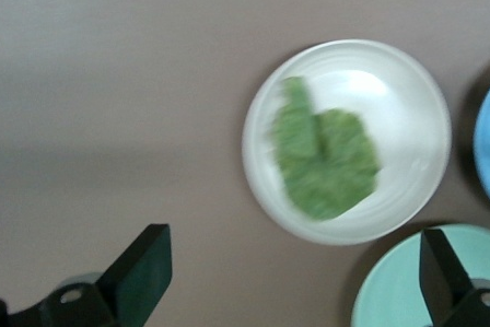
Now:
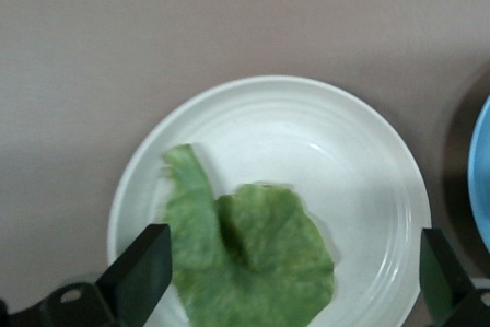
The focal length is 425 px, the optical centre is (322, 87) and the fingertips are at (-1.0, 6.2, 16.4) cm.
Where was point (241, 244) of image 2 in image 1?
[324, 146]
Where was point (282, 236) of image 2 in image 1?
[350, 146]
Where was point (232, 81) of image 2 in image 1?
[334, 39]
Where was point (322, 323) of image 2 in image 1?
[366, 204]
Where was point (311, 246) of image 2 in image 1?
[366, 155]
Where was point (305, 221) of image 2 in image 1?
[366, 139]
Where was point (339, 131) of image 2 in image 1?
[395, 84]
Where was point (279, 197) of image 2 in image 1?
[351, 121]
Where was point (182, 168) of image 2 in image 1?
[293, 92]
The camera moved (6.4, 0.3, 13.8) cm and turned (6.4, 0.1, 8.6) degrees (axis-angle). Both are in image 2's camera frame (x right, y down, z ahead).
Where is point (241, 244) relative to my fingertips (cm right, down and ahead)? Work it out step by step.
Same point in image 1: (324, 146)
Lens distortion: small
Without the rotation = (324, 146) rotated by (-6.4, -0.1, -8.6) degrees = (336, 194)
Shift in x = 336 - 241 = 95 px
Pixels from centre = 336 - 322 = 14 px
Depth = (focal length * move right - pixels from centre * move ahead) / shift = (425 * 6.4 - 14 * 13.8) / 95 = (2720 - 193.2) / 95 = 2526.8 / 95 = 26.6 cm
Right of the camera = (x - centre x) * depth / focal length = (241 - 322) * 26.6 / 425 = -5.1 cm
Down from the camera = (y - centre y) * depth / focal length = (244 - 87) * 26.6 / 425 = 9.8 cm
Offset = (right, down, depth) - fingertips = (-5.1, 9.8, 26.6) - (-1.0, 6.2, 16.4) = (-4.1, 3.6, 10.2) cm
Would the fingertips close on that exact spot? no
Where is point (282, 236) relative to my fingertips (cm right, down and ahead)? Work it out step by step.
Same point in image 1: (350, 146)
Lens distortion: small
Without the rotation = (350, 146) rotated by (-6.4, -0.1, -8.6) degrees = (362, 190)
Shift in x = 362 - 282 = 80 px
Pixels from centre = 362 - 322 = 40 px
Depth = (focal length * move right - pixels from centre * move ahead) / shift = (425 * 6.4 - 40 * 13.8) / 80 = (2720 - 552) / 80 = 2168 / 80 = 27.1 cm
Right of the camera = (x - centre x) * depth / focal length = (282 - 322) * 27.1 / 425 = -2.6 cm
Down from the camera = (y - centre y) * depth / focal length = (236 - 87) * 27.1 / 425 = 9.5 cm
Offset = (right, down, depth) - fingertips = (-2.6, 9.5, 27.1) - (-1.0, 6.2, 16.4) = (-1.6, 3.3, 10.7) cm
Would the fingertips close on that exact spot? no
